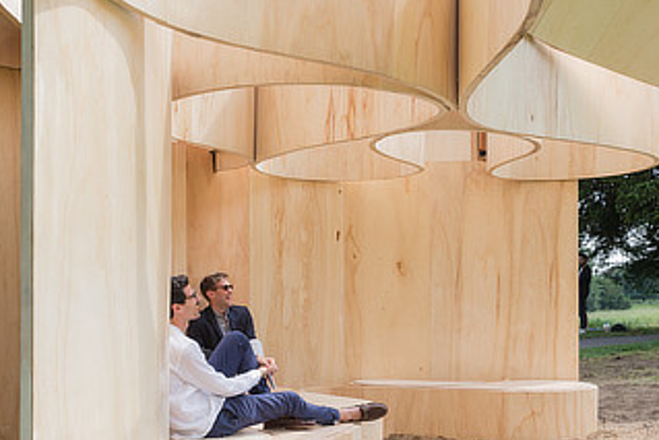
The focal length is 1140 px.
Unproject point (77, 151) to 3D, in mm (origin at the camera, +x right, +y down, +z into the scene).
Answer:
(-935, -253, 4213)

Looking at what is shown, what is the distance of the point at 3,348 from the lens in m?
5.80

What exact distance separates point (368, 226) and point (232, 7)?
5362 millimetres

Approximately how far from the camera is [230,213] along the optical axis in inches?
395

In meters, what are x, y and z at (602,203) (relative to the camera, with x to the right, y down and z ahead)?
(4.48, -0.28, 18.96)

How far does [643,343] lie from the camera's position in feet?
57.6

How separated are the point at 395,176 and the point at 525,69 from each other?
3009mm

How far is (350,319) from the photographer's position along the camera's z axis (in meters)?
10.1

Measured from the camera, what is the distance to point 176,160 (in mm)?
9834

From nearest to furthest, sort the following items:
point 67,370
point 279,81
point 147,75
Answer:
point 67,370
point 147,75
point 279,81

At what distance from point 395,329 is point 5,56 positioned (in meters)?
5.22

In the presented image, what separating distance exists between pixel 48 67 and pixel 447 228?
6.31 metres

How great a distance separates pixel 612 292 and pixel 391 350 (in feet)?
86.2

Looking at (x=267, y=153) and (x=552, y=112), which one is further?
(x=267, y=153)

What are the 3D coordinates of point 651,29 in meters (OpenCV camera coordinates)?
(1.70, -1.00, 6.05)

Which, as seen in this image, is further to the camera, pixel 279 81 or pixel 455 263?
pixel 455 263

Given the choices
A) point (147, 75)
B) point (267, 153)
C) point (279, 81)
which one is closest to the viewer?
point (147, 75)

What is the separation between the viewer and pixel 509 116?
6923 mm

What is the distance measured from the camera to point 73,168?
418 centimetres

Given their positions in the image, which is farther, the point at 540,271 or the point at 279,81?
the point at 540,271

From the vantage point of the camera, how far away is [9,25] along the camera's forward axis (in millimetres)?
5659

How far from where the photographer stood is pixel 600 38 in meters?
5.96

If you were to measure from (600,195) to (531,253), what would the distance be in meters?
9.67
